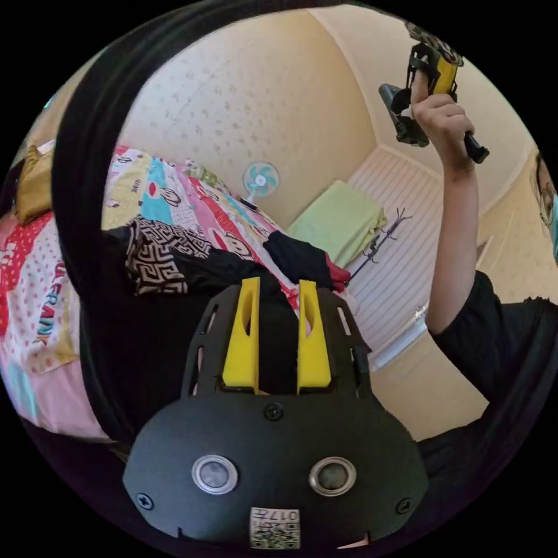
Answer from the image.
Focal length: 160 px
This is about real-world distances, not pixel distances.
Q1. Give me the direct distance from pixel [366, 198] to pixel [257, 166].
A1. 1.76 m

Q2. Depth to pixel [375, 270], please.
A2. 2.38 m

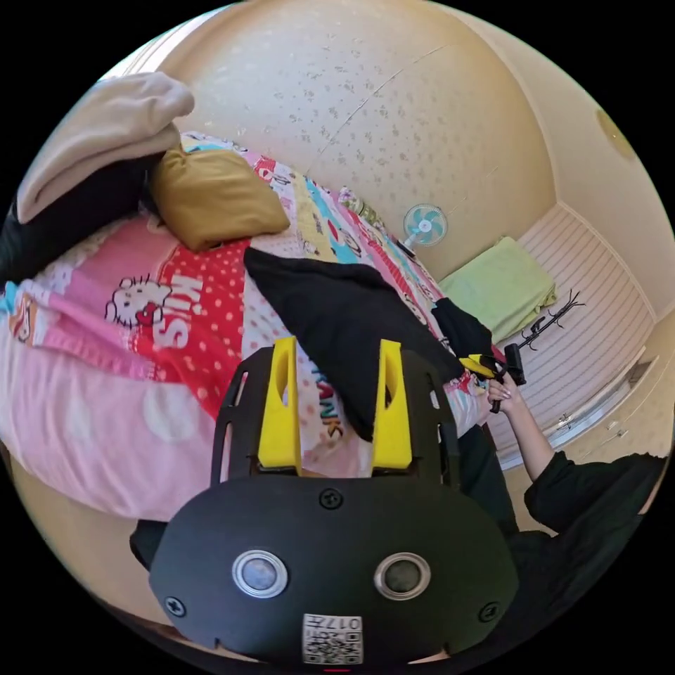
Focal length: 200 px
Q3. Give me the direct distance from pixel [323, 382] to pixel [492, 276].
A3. 2.74 m

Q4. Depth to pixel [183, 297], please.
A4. 0.19 m

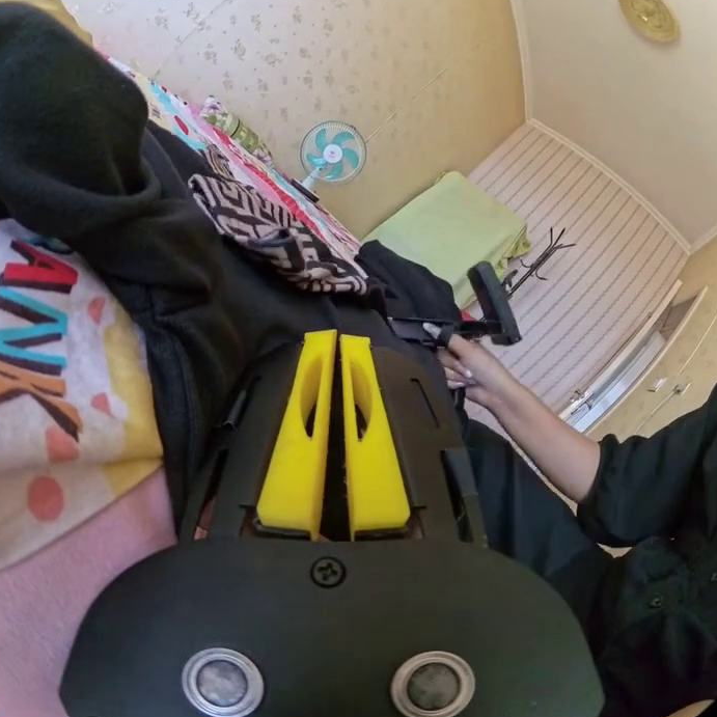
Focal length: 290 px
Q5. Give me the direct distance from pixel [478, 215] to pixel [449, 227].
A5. 0.31 m

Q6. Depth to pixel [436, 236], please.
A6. 2.40 m

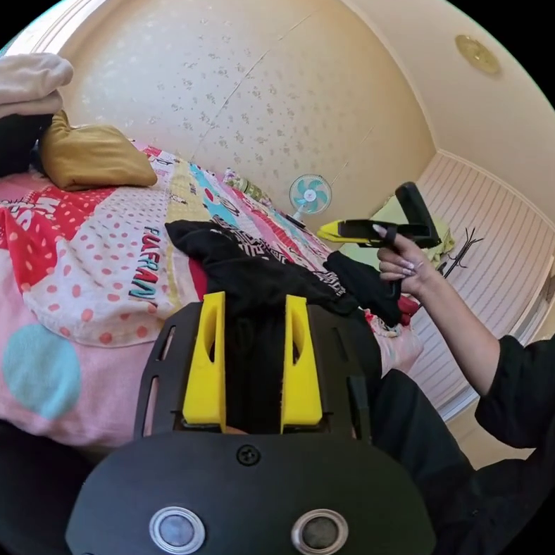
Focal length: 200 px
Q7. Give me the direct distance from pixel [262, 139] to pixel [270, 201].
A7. 0.57 m

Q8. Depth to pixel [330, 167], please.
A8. 1.97 m

